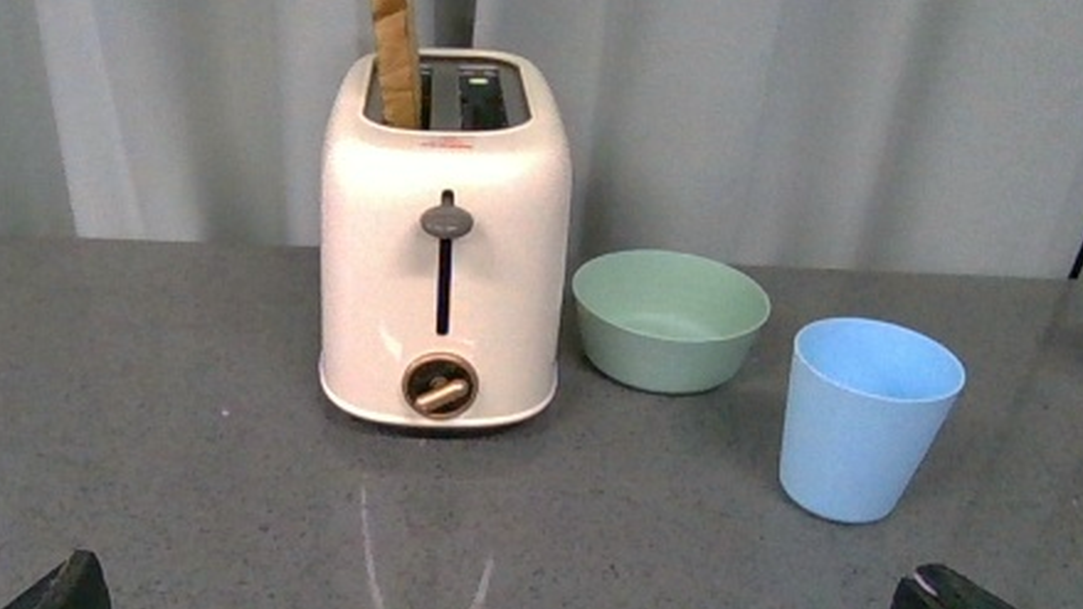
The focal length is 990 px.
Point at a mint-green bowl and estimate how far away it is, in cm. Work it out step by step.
Position in the image: (669, 316)
Endpoints: (578, 321), (765, 321)
Apparent size = 765 − 578 = 187 px
True size ≈ 11.7 cm
Depth = focal length × true size ÷ apparent size = 990 × 11.7 ÷ 187 = 61.9 cm
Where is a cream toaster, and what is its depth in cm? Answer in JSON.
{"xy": [442, 245], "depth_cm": 47.3}
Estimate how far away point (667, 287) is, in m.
0.666
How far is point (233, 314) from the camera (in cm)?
68.1
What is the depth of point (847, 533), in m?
0.488
